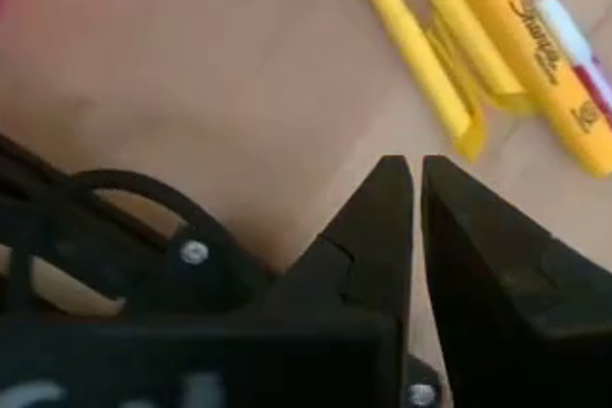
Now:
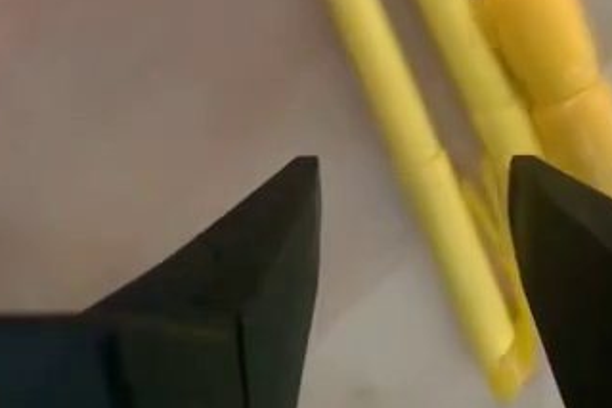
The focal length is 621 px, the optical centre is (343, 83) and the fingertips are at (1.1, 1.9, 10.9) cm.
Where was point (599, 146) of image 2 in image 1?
out of view
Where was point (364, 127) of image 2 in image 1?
[362, 4]
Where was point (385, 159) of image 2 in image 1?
[377, 20]
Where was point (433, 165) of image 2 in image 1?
[403, 19]
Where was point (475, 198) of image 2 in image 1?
[435, 40]
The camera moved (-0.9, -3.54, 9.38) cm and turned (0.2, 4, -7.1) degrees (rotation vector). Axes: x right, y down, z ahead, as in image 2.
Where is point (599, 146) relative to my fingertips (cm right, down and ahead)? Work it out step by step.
Match in image 1: out of view, so can't triangulate
Depth ≈ 12.1 cm
Right of the camera = (x − centre x) × depth / focal length = (599 − 343) × 12.1 / 621 = 5.0 cm
Down from the camera = (y − centre y) × depth / focal length = (146 − 83) × 12.1 / 621 = 1.2 cm
From the fingertips = (right, down, depth) − fingertips = (5.0, 1.2, 12.1) − (1.1, 1.9, 10.9) = (3.9, -0.7, 1.2) cm
Between the fingers? maybe
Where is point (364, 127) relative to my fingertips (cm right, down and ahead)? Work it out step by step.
Match in image 1: (362, 4)
Lens distortion: small
With the camera's turn undone = (362, 4) rotated by (-0.2, -4, 7.1) degrees = (328, 6)
Shift in y = 6 − 127 = -121 px
Pixels from centre = 6 − 83 = -77 px
Depth = (focal length × move down − pixels from centre × move ahead) / shift = (621 × (-3.54) − (-77) × 9.38) / (-121) = (-2198.34 − (-722.26)) / (-121) = -1476.08 / (-121) = 12.2 cm
Right of the camera = (x − centre x) × depth / focal length = (364 − 343) × 12.2 / 621 = 0.4 cm
Down from the camera = (y − centre y) × depth / focal length = (127 − 83) × 12.2 / 621 = 0.9 cm
From the fingertips = (right, down, depth) − fingertips = (0.4, 0.9, 12.2) − (1.1, 1.9, 10.9) = (-0.7, -1.0, 1.3) cm
Between the fingers? no
